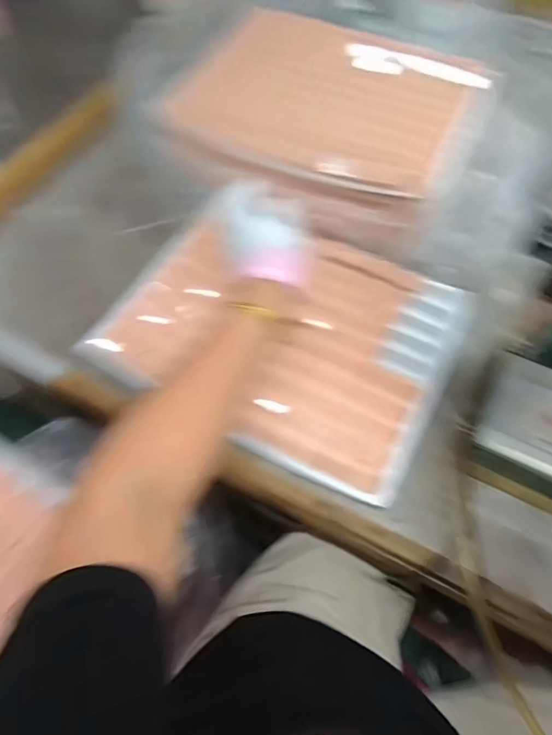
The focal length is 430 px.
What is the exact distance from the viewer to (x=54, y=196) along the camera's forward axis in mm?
590

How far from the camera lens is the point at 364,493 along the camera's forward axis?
0.435 meters

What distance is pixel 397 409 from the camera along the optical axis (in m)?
0.485

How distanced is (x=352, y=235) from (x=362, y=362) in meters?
0.169

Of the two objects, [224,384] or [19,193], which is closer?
[224,384]

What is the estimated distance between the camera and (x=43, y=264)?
58.3 centimetres

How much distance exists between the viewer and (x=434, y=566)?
40.1 centimetres

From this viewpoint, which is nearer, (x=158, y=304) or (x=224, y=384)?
(x=224, y=384)

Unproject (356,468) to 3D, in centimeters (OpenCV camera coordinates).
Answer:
(8.4, 10.6, 44.8)

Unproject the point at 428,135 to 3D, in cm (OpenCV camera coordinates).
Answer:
(18.7, -28.4, 52.3)

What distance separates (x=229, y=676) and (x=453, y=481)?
0.988ft

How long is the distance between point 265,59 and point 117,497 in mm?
630

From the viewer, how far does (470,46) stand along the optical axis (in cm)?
74.3

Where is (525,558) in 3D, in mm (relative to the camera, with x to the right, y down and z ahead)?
(246, 189, 422)

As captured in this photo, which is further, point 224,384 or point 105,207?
point 105,207

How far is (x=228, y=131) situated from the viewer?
1.836 ft

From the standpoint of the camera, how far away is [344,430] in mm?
470

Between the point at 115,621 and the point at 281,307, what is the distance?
1.195ft

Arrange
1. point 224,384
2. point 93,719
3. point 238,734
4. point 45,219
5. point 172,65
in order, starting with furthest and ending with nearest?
point 172,65 > point 45,219 > point 238,734 > point 224,384 > point 93,719

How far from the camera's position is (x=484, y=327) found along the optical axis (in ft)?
1.730

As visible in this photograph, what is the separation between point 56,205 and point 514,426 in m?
0.637

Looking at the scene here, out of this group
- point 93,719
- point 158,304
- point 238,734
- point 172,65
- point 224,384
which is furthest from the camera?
point 172,65

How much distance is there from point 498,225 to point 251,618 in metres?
0.561
